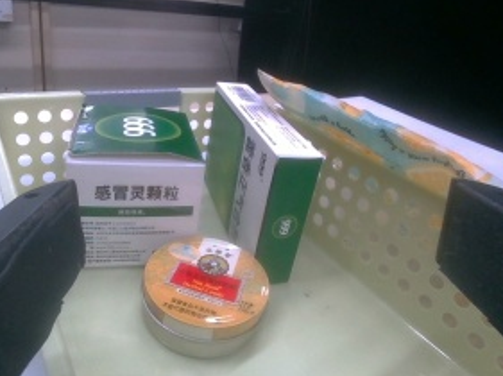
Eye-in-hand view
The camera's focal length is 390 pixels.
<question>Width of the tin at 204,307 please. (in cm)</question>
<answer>6.6cm</answer>
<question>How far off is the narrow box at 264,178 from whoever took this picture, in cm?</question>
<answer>22.3cm</answer>
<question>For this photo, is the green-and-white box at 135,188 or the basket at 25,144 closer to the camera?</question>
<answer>the green-and-white box</answer>
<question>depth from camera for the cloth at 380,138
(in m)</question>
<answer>0.215m</answer>
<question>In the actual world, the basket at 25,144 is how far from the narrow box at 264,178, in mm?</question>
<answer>169mm</answer>
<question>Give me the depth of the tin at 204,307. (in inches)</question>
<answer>7.7in</answer>
